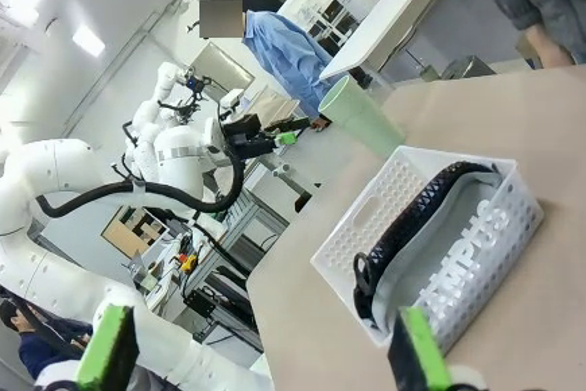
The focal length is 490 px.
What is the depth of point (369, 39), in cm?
202.0
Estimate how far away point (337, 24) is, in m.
4.658
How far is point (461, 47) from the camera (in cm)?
285.5
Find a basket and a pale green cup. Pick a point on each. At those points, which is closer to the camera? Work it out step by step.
Basket: at (450, 282), depth ≈ 41.2 cm
Pale green cup: at (345, 104), depth ≈ 85.0 cm
Compare the depths: 41.2 < 85.0
Answer: basket
